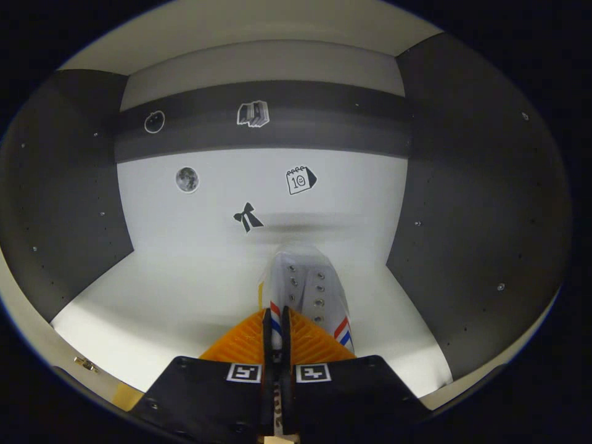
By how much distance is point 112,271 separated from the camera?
0.739 ft

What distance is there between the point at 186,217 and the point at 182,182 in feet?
0.213

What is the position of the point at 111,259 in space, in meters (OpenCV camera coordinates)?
(-0.327, 0.076, 0.232)

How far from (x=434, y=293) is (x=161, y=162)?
16.66 inches

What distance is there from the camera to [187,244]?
0.965 feet

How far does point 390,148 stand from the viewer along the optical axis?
0.243 meters

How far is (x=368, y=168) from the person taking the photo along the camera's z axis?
0.839 feet

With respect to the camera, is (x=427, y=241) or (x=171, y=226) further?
(x=171, y=226)

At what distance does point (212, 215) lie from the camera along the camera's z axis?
27.6 centimetres

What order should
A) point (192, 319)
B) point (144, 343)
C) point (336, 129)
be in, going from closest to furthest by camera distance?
point (144, 343), point (192, 319), point (336, 129)

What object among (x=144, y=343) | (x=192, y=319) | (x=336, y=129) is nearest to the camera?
(x=144, y=343)

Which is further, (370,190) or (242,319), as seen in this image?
(370,190)

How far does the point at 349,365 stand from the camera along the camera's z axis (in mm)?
62

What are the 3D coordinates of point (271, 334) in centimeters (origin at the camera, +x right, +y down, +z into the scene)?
(-1.4, 8.0, 10.4)

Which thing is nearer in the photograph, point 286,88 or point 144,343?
point 144,343

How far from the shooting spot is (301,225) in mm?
288

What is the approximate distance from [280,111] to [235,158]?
94mm

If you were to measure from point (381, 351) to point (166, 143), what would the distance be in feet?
1.355

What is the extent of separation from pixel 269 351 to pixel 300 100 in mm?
292

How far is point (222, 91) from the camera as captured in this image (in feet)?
0.663

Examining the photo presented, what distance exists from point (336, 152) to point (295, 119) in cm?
7.3

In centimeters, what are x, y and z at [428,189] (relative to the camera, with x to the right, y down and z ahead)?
(17.1, -4.7, 20.9)

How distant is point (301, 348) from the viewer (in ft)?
0.284
